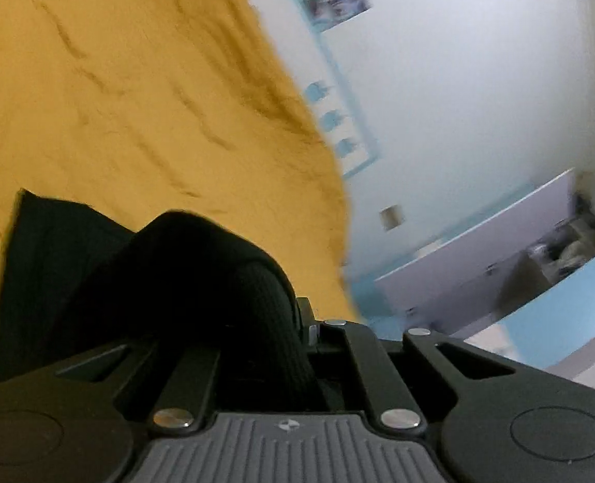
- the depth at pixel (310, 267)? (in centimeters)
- 110.6 cm
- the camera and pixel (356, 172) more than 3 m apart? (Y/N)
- N
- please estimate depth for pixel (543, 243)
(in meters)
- 2.109 m
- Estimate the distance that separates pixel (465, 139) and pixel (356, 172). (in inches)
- 27.7 in
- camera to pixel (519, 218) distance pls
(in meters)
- 1.987 m
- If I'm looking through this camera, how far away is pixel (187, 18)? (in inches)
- 40.0 in
